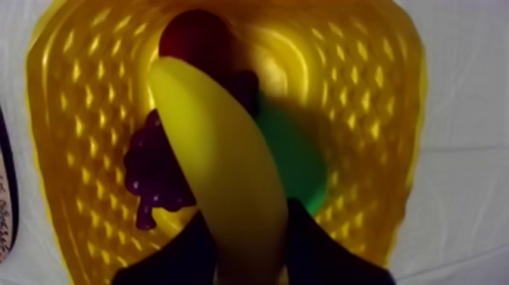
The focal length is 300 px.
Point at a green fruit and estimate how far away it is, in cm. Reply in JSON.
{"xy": [291, 159], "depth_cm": 18.4}
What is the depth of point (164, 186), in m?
0.18
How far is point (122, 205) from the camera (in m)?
0.18
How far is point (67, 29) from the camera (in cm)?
10.4
